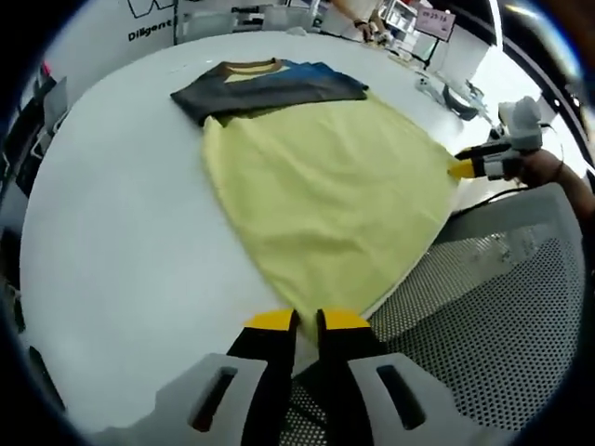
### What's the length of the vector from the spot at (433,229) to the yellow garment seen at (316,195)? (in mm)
around 133 mm

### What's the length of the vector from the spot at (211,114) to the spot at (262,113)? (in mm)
around 65 mm

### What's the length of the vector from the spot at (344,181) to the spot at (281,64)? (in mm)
around 337 mm

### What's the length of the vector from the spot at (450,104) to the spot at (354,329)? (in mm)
around 822 mm

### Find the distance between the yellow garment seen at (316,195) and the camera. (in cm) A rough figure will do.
around 17 cm

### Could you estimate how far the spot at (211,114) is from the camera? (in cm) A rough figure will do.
around 19 cm

